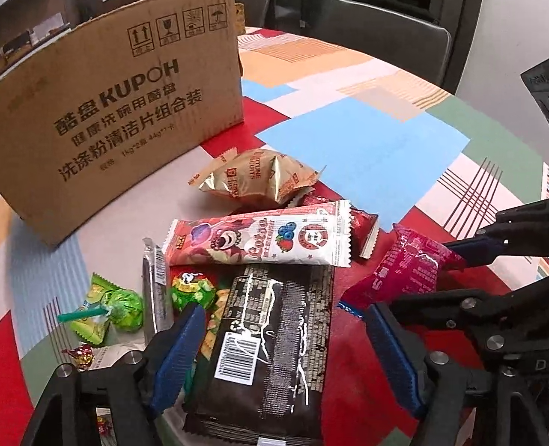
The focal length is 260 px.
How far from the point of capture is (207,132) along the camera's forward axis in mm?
236

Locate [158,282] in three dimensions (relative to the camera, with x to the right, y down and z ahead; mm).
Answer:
(-64, 32, 132)

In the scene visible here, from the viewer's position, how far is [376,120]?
0.882 ft

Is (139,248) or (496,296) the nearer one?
(496,296)

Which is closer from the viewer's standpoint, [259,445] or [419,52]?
[259,445]

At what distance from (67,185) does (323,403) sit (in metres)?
0.230

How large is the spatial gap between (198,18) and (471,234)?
0.900 feet

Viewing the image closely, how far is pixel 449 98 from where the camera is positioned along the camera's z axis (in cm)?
33.3

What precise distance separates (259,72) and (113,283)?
35.2cm

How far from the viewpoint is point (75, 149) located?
149mm

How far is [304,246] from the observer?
0.128m

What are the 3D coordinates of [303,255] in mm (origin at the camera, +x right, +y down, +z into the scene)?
(14, 16, 126)

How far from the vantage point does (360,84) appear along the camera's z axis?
0.331 m

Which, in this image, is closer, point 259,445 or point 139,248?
point 259,445

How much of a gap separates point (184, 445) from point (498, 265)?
0.249 metres

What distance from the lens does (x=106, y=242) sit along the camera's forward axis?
17.9 centimetres

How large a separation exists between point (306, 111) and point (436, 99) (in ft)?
0.753

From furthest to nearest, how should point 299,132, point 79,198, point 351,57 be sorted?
1. point 351,57
2. point 299,132
3. point 79,198

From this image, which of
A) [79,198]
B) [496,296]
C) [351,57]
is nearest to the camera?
[496,296]

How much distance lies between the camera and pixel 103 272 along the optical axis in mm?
164

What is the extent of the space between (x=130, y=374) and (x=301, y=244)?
96mm

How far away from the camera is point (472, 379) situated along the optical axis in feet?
0.177

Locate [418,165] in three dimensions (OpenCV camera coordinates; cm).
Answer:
(13.7, -5.7, 22.1)
